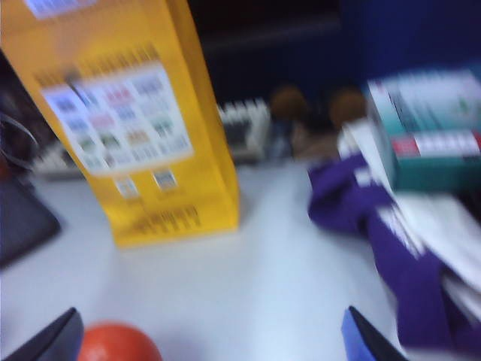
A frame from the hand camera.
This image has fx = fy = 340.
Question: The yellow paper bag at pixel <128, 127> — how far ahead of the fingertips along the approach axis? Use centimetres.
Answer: roughly 22.9 centimetres

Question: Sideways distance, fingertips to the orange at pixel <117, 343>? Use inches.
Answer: left by 2.8 inches

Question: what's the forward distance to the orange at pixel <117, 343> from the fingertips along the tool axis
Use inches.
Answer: roughly 2.6 inches

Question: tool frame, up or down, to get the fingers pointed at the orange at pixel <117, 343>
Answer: down

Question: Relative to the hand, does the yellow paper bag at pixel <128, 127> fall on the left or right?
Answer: left

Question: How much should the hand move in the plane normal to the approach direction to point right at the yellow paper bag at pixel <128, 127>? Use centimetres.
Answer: left by 10.2 centimetres and down by 4.2 centimetres

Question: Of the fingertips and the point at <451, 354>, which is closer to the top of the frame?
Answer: the fingertips

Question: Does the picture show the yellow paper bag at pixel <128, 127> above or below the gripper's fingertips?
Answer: above

